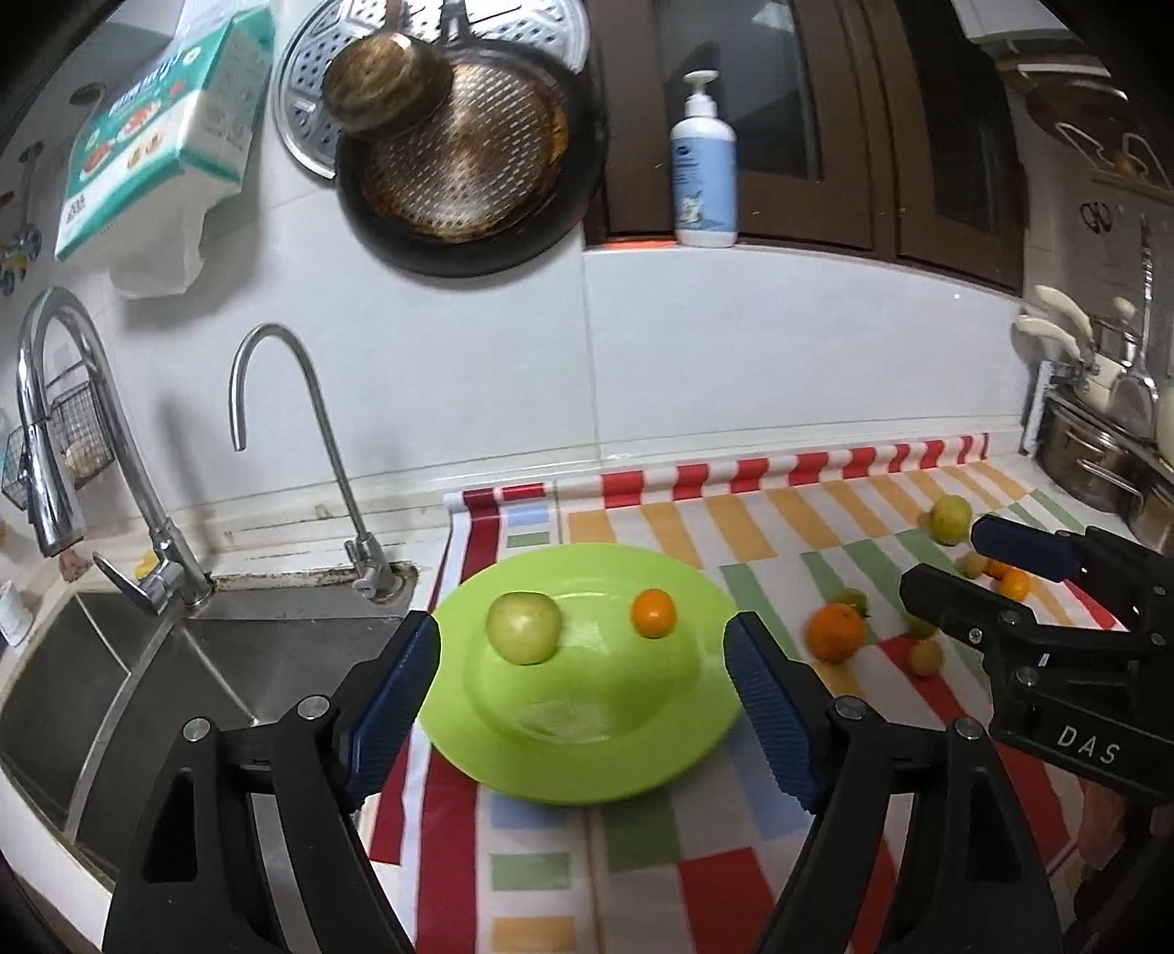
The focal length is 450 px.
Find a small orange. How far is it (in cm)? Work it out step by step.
Position in the image: (654, 613)
Endpoints: (642, 591), (664, 636)
Size in pixels = sqrt((664 - 642)^2 + (636 - 591)^2) = 50 px
True size ≈ 3.4 cm
Depth = focal length * true size / size in pixels = 450 * 3.4 / 50 = 30.6 cm
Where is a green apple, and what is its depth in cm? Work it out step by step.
Position in the image: (523, 628)
Endpoints: (484, 626), (562, 631)
Size in pixels = sqrt((562 - 484)^2 + (631 - 626)^2) = 78 px
True size ≈ 4.9 cm
Depth = focal length * true size / size in pixels = 450 * 4.9 / 78 = 28.3 cm
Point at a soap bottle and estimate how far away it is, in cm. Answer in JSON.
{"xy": [703, 169], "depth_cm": 31.8}
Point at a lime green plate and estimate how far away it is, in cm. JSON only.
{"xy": [632, 756], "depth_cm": 21.3}
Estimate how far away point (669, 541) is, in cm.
39.9
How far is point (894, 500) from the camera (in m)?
0.417
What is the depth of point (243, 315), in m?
0.330
